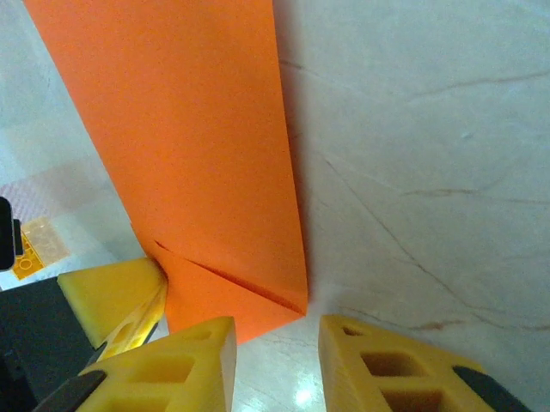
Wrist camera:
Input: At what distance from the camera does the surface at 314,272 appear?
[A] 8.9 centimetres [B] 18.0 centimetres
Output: [A]
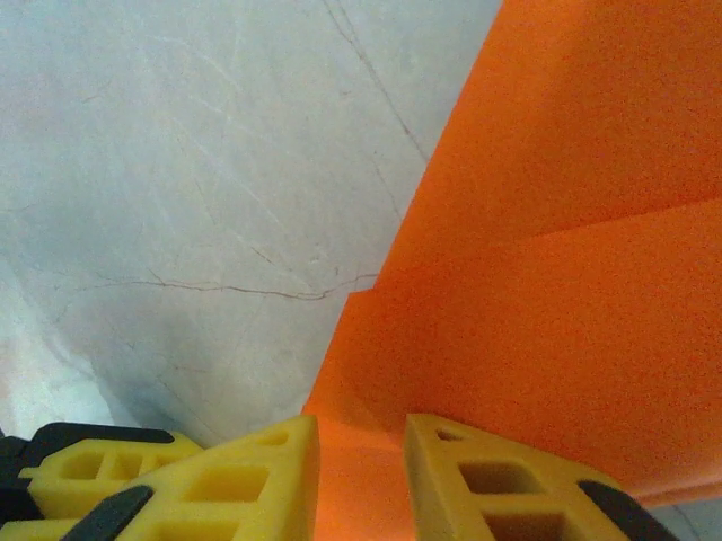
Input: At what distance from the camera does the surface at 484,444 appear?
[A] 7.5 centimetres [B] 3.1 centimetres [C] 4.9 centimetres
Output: [A]
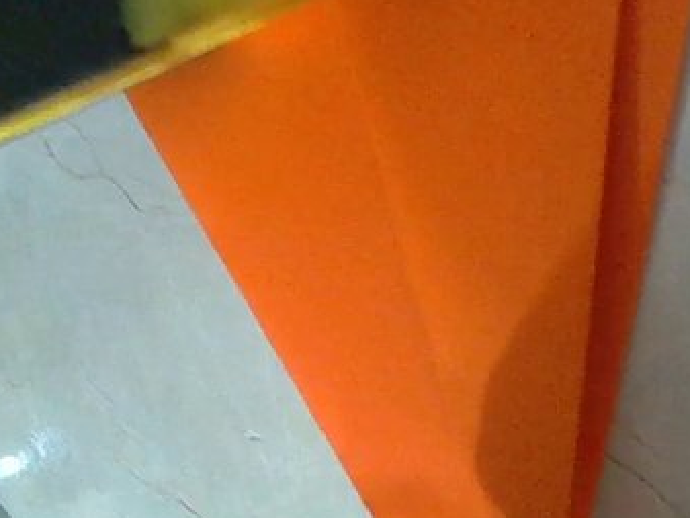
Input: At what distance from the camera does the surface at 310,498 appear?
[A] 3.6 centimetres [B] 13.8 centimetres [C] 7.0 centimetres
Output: [B]
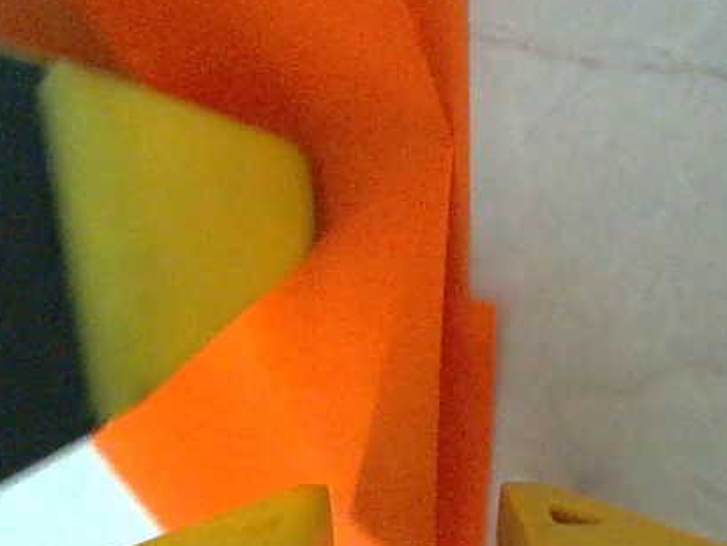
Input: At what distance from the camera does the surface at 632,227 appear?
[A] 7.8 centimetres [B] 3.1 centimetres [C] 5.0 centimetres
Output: [A]
